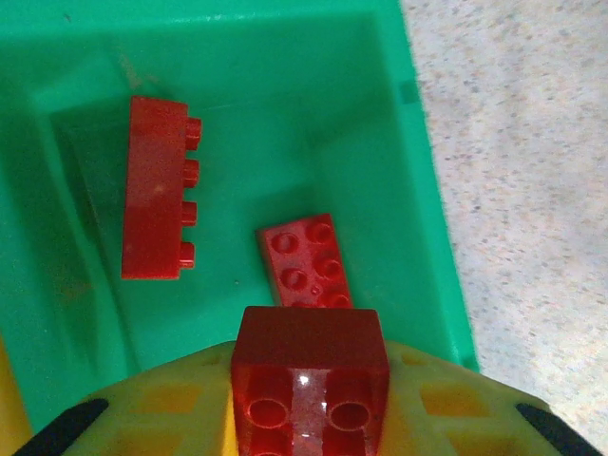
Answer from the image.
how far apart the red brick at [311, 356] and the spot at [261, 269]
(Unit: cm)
From the red brick at [311, 356] to the spot at [261, 269] it is 10.2 centimetres.

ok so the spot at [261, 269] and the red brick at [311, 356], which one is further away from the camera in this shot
Between the spot at [261, 269] and the red brick at [311, 356], the greater distance from the camera belongs to the spot at [261, 269].

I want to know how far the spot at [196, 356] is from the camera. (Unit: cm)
The spot at [196, 356] sits 8.0 centimetres from the camera.

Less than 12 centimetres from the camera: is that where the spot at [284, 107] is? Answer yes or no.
no

